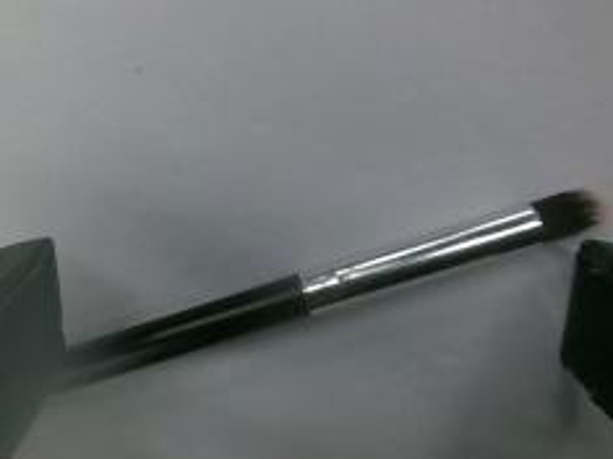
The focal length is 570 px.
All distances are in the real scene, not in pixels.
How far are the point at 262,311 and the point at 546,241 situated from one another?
0.05 meters

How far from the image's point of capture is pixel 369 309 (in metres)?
0.10

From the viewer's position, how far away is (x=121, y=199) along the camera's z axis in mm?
106

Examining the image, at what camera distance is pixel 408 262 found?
10.4cm

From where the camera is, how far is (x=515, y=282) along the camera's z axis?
0.10 m

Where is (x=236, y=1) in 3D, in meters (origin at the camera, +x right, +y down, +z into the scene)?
(-0.013, -0.043, 0.106)

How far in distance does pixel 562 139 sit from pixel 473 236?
0.02 meters

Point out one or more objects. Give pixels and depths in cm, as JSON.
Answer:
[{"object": "thin black make-up brush", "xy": [322, 288], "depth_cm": 10.5}]

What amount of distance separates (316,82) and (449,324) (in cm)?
5.1

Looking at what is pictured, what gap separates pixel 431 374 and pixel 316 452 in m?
0.03

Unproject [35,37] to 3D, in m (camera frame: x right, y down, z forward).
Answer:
(-0.053, -0.037, 0.106)

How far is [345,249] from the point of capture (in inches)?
4.15

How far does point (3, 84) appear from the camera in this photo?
106 millimetres

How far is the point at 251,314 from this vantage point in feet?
0.34

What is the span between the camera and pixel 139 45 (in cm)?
10.6
